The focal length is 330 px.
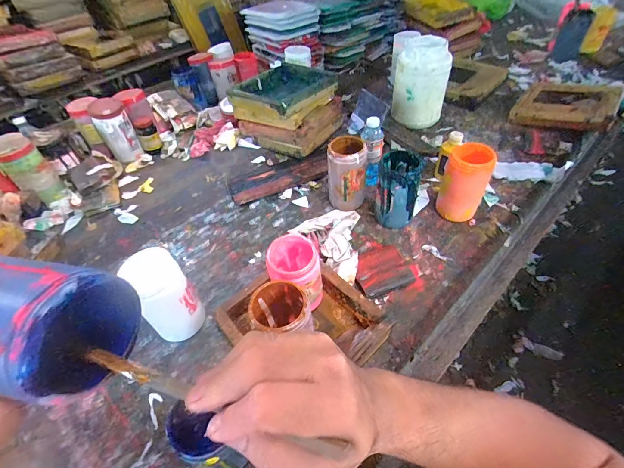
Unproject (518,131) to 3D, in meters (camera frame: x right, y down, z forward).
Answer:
(0.650, -0.323, 1.019)

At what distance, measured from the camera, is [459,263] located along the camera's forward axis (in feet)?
2.377

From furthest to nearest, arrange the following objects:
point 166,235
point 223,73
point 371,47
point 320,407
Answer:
point 371,47 > point 223,73 > point 166,235 > point 320,407

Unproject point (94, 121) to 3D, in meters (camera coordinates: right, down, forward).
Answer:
(-0.657, -0.341, 0.993)

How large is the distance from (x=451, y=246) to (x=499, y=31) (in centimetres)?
144.6

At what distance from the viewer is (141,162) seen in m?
1.097

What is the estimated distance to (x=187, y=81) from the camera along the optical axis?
1.261 m

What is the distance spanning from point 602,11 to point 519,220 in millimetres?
1045

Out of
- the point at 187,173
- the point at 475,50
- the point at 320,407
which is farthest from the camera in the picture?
the point at 475,50

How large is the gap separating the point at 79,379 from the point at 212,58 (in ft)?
4.485

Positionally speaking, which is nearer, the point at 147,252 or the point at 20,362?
the point at 20,362

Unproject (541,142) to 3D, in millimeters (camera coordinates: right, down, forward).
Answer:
(706, -279, 994)

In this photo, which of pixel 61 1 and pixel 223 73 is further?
pixel 61 1

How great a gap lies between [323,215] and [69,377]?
0.669m

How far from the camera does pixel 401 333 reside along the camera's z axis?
637 mm

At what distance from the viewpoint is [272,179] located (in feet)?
3.120

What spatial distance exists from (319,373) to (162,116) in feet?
4.065

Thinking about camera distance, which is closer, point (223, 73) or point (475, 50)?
point (223, 73)

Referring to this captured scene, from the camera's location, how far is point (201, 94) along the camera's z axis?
1.306 metres

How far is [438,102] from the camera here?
1080 mm

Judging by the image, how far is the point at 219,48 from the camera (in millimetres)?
1362

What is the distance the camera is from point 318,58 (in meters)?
1.422

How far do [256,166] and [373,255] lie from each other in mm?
506
